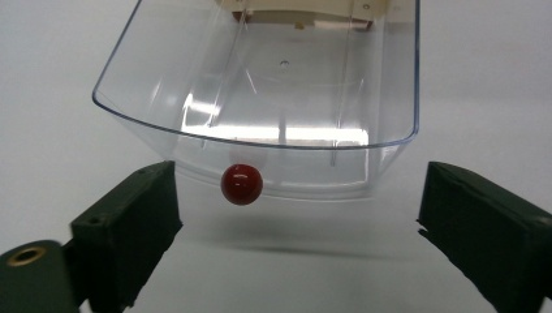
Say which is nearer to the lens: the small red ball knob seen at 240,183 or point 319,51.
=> The small red ball knob seen at 240,183, I think.
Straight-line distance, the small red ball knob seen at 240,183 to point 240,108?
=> I'd say 0.080 m.
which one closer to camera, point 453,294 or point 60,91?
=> Going with point 453,294.
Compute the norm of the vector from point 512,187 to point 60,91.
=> approx 0.286 m
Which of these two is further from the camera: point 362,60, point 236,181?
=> Farther: point 362,60
